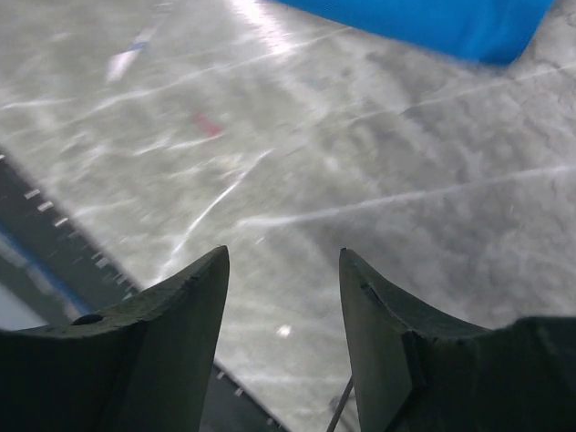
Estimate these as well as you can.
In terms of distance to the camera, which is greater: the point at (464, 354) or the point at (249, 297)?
The point at (249, 297).

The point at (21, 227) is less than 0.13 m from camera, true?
No.

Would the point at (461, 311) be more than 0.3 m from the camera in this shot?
No.

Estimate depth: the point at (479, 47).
0.129 m.

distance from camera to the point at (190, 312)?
0.098 m.

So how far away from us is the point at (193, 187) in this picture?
0.198 m.

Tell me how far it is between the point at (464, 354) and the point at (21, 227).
0.302 m.

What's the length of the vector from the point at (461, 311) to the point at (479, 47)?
0.128 m.

